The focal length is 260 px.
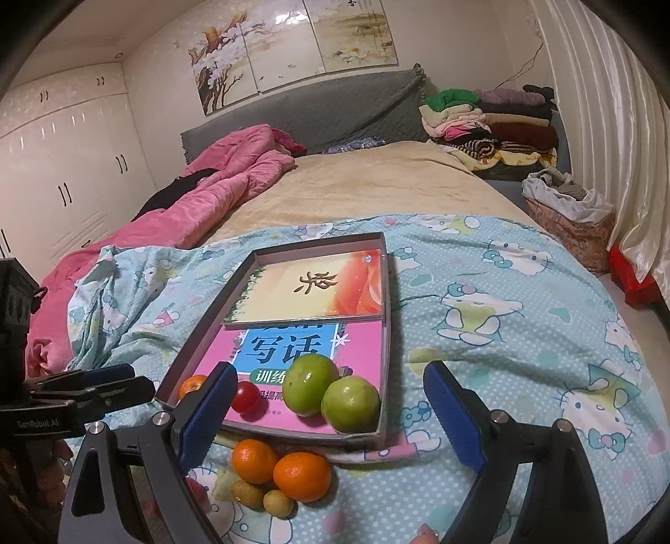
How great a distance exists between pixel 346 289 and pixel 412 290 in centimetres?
7.9

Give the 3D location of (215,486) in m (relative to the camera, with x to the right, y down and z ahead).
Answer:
(-0.101, 0.167, 0.158)

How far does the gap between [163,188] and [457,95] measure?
111.37 inches

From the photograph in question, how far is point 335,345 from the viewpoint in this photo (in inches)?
10.10

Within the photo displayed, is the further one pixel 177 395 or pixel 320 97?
pixel 320 97

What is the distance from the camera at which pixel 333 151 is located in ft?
5.224

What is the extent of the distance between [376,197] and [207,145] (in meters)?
1.997

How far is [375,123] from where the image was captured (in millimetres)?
1584

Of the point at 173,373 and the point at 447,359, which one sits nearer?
the point at 447,359

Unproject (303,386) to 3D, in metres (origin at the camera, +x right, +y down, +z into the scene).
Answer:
(-0.021, 0.070, 0.183)

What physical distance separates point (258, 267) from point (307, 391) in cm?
28.2

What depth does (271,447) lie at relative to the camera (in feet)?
0.553

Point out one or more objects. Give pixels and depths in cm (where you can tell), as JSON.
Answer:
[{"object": "pink duvet", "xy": [235, 176]}, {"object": "green fruits", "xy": [310, 385], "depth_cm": 18.3}, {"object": "tray", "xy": [384, 327]}]

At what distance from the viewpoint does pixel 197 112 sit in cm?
173.2

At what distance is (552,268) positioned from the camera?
0.832ft

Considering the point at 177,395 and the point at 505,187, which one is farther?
the point at 505,187

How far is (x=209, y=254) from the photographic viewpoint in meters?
0.518

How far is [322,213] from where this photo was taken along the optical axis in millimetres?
586
